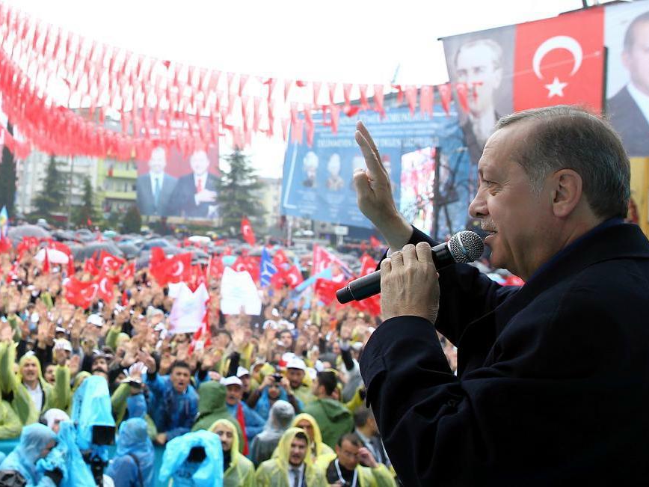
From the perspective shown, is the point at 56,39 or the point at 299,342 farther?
the point at 299,342

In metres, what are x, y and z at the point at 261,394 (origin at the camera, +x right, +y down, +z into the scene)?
(-0.72, 1.73, 8.37)

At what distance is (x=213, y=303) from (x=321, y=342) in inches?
94.7

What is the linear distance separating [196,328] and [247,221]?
778 cm

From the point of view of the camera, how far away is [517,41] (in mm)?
15180

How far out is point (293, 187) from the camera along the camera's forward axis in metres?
19.5

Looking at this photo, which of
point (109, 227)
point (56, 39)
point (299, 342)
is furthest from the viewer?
point (109, 227)

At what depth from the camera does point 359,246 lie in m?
28.4

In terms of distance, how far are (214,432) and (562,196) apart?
547cm

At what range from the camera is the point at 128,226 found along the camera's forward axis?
110 feet

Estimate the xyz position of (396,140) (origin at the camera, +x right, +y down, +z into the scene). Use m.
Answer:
(1.75, -2.50, 17.64)

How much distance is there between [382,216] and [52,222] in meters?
35.2

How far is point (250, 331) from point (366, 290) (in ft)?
28.8

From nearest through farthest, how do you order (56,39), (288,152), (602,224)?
1. (602,224)
2. (56,39)
3. (288,152)

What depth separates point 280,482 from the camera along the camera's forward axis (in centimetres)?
593

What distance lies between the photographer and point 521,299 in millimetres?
1348

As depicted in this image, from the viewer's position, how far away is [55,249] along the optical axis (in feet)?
60.3

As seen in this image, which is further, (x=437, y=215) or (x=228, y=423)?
(x=437, y=215)

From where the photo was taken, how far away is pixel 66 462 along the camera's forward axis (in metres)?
6.02

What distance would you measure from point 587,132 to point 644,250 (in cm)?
24

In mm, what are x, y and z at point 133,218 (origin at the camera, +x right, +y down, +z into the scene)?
(-8719, -1160, 33506)

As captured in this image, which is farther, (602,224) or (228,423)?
(228,423)

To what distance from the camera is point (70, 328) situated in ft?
35.0
